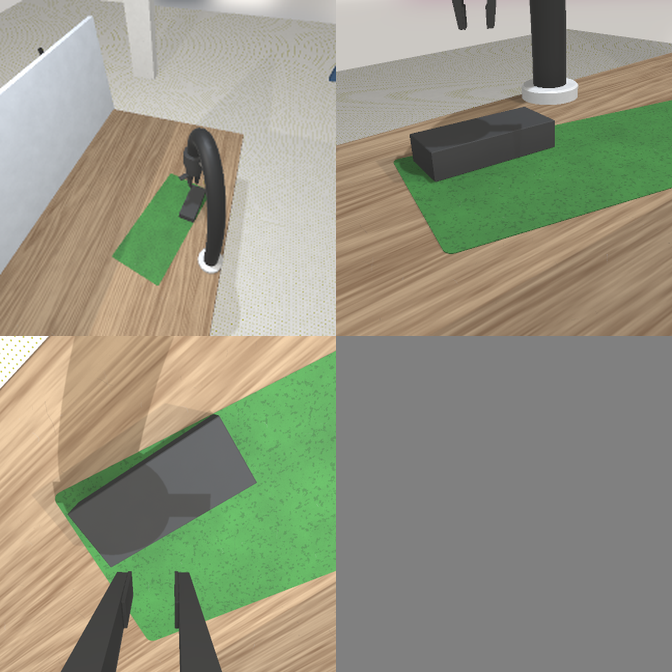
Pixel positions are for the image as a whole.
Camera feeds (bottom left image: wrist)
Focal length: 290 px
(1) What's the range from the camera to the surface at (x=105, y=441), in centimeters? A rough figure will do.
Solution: ~27 centimeters
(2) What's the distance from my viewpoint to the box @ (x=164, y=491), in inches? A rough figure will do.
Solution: ~10 inches
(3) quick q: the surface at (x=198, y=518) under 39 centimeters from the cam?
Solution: yes
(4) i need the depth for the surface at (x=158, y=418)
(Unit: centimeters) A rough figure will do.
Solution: ~26 centimeters
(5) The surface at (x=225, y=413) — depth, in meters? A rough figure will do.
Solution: ~0.26 meters
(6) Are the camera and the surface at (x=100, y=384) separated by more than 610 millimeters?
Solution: no
